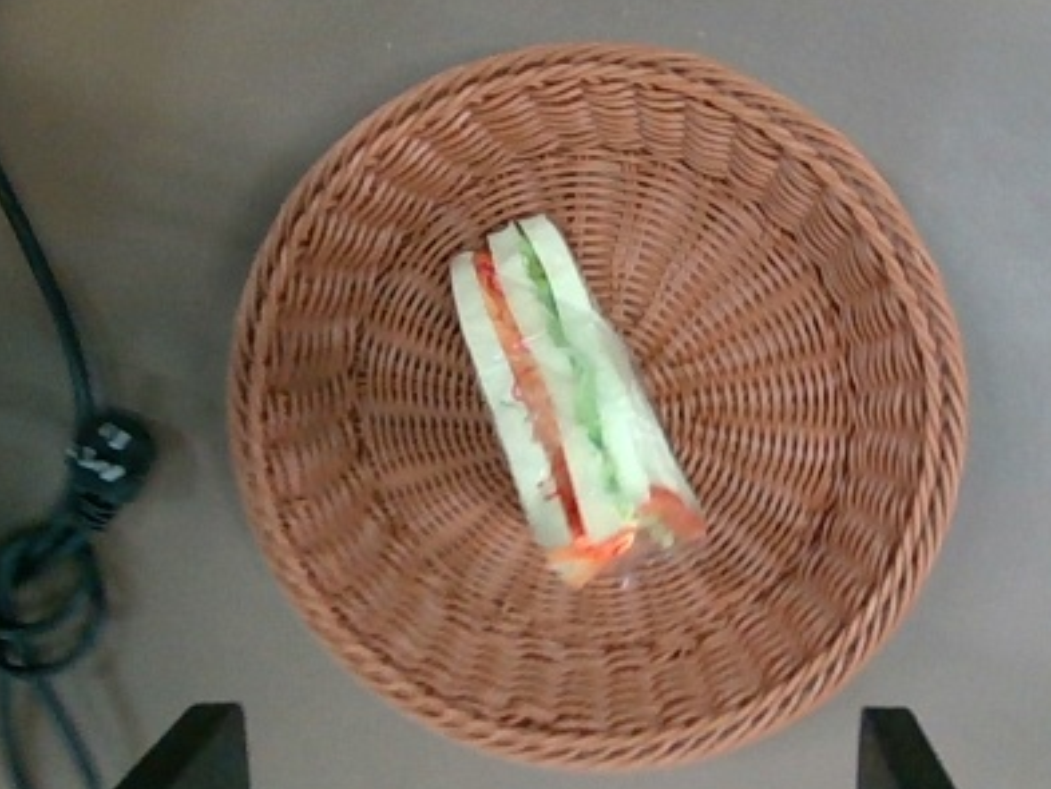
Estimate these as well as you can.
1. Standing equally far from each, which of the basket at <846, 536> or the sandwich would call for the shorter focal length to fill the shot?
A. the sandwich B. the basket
B
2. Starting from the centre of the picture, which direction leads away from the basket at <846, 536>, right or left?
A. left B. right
A
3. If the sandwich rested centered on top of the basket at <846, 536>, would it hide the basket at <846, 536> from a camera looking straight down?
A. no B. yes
A
